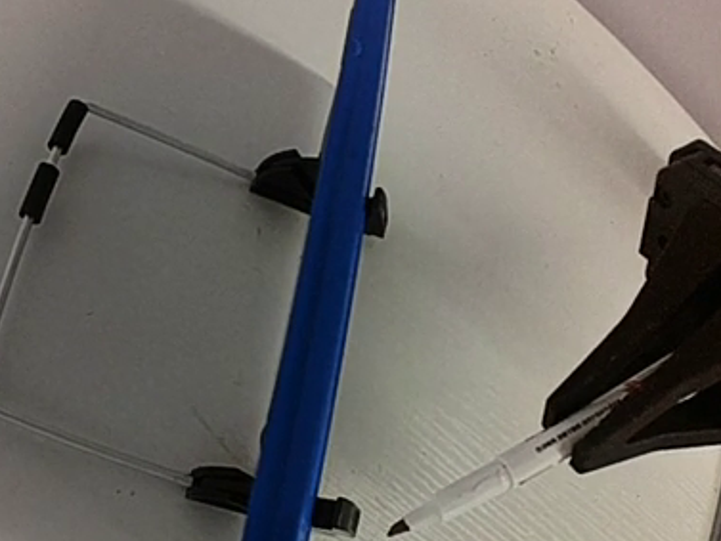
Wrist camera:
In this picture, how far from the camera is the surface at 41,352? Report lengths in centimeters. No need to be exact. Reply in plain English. Roughly 25 cm.
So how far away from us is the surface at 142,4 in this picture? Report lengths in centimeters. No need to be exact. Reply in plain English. Around 35 cm.
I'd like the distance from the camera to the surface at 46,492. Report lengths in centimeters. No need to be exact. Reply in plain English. It's about 22 cm away.
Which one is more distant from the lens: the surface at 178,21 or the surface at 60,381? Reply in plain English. The surface at 178,21 is deeper.
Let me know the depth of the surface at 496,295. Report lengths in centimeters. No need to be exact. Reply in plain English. Roughly 38 cm.
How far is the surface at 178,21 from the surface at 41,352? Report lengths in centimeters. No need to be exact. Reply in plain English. About 22 cm, straight-line.
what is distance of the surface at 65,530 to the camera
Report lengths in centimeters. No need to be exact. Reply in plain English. 22 cm from the camera.
